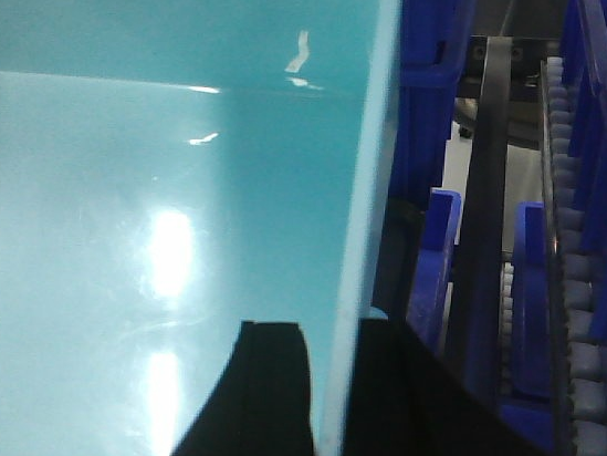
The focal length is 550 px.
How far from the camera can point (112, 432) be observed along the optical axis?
0.20 metres

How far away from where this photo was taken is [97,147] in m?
0.22

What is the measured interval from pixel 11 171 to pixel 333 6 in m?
0.14

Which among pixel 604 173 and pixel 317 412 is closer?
pixel 317 412

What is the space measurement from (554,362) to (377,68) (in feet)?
1.40

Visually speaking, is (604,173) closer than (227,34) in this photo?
No

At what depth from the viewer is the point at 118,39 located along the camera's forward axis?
0.22 metres

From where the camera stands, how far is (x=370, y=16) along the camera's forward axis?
212 millimetres

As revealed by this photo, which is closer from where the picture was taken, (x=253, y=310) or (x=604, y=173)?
(x=253, y=310)

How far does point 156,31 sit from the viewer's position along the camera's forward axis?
21.7 centimetres

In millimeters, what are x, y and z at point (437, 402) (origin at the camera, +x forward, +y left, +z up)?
(82, -20, -26)

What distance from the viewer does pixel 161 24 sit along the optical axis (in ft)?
0.71

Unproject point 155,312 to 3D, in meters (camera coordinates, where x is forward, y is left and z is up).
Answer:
(0.206, 0.055, -0.031)

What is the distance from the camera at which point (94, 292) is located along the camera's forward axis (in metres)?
0.21

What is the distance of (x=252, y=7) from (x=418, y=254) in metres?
0.39

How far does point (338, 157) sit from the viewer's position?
21.8cm

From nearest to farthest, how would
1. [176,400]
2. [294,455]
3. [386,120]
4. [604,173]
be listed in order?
[294,455], [386,120], [176,400], [604,173]

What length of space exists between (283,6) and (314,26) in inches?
0.56

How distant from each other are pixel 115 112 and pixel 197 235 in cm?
6.4

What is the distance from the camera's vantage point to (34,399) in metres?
0.21

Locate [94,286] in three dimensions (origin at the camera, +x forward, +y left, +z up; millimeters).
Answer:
(212, 79, -22)

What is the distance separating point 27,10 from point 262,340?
0.614ft

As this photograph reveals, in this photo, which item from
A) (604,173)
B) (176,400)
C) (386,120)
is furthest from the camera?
(604,173)
